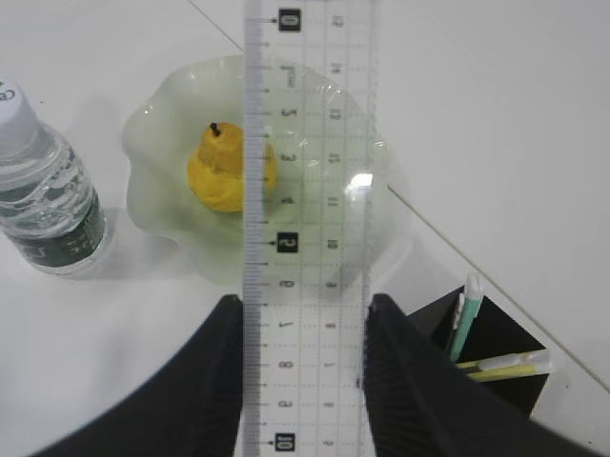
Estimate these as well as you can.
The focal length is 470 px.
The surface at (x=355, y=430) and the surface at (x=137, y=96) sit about 16 inches from each other.
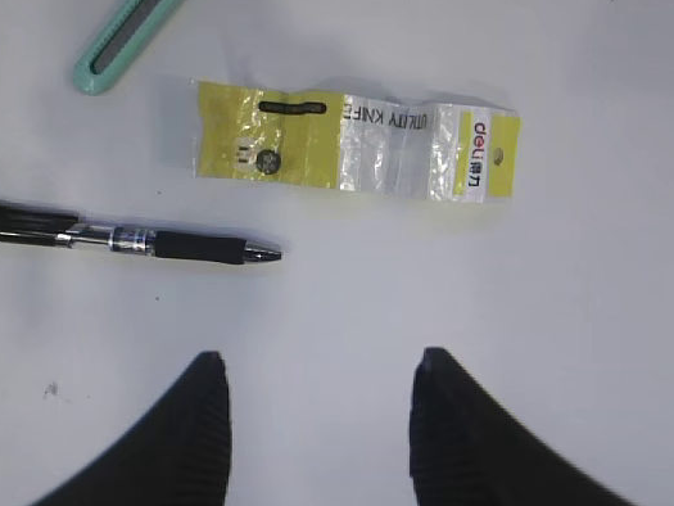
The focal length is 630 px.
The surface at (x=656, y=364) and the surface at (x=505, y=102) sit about 5 inches from each other.
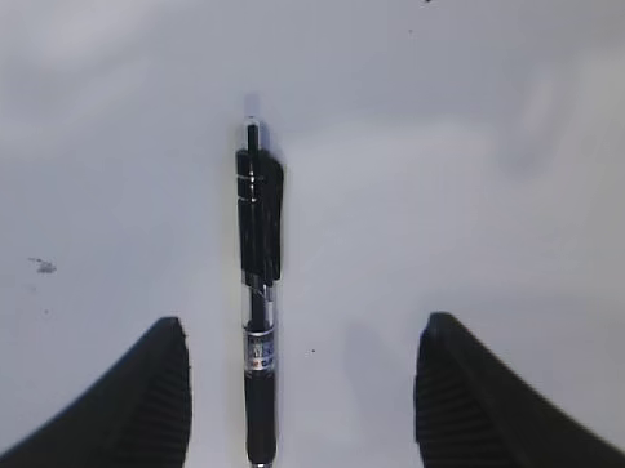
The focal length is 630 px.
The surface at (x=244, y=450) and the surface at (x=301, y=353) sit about 2 inches from each other.
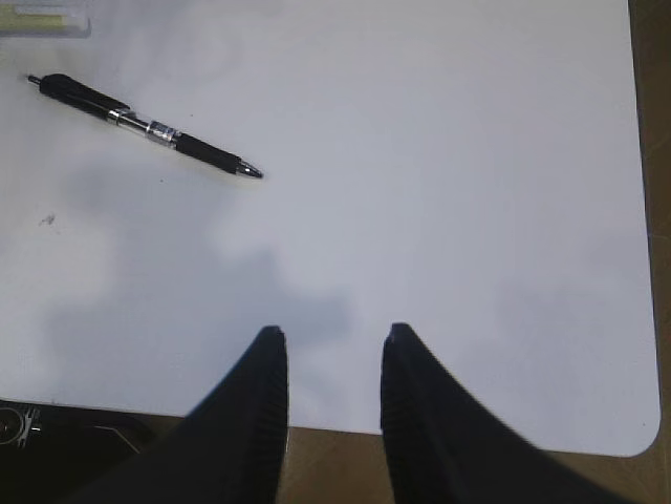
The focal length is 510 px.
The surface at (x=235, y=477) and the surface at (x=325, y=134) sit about 11 inches from each other.
